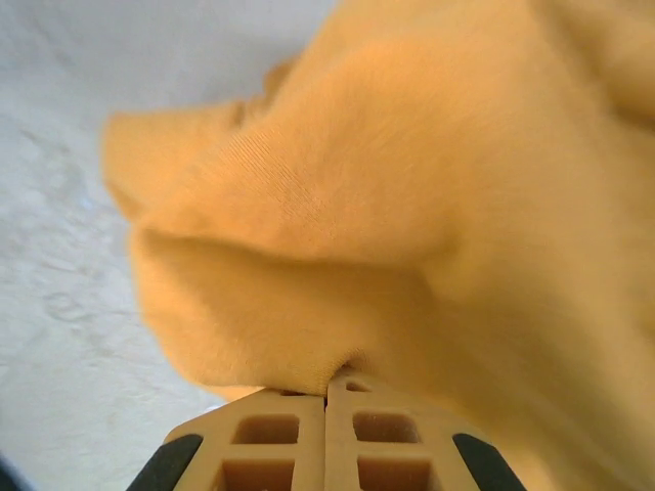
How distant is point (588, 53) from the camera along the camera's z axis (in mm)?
163

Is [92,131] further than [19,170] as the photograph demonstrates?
No

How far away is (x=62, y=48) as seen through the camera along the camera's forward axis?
286mm

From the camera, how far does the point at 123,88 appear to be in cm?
26.3

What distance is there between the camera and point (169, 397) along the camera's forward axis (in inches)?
9.75

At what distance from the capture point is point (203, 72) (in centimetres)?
23.8

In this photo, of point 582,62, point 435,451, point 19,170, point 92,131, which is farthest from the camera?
point 19,170

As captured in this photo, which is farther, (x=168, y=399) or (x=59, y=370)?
(x=59, y=370)

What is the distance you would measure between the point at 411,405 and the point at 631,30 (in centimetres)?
17.7

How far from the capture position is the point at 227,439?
2.50 inches

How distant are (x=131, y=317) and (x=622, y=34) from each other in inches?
11.59

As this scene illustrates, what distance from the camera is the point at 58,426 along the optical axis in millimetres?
287

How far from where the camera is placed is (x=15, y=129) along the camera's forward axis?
306 millimetres

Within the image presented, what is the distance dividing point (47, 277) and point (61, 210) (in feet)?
0.17

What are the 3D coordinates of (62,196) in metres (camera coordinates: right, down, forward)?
(-0.187, -0.033, 0.285)

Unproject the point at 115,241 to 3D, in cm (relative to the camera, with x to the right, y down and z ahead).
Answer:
(-13.9, -0.1, 26.5)

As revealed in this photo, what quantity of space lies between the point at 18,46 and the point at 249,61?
21.2 cm

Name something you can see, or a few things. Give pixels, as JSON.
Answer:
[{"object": "t-shirt", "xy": [409, 205]}]
